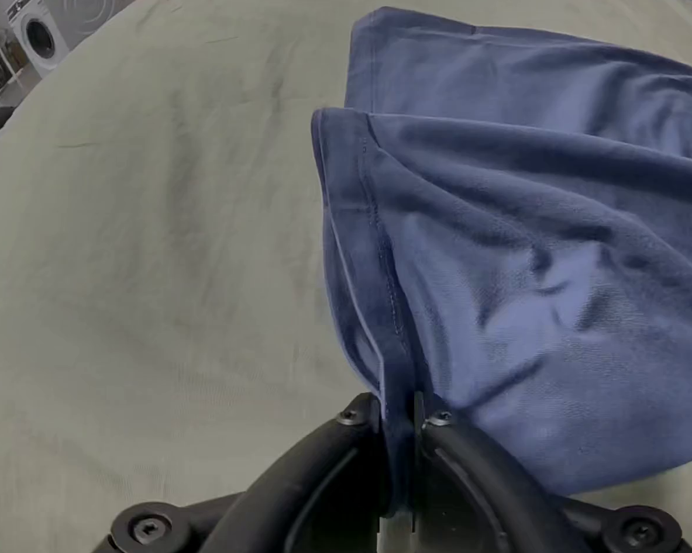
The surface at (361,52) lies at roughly 7.9 inches from the camera.
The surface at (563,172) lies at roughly 5.1 inches from the camera.
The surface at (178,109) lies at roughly 8.5 inches from the camera.
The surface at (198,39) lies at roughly 11.1 inches from the camera.
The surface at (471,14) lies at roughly 8.9 inches from the camera.
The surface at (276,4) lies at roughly 11.5 inches from the camera.
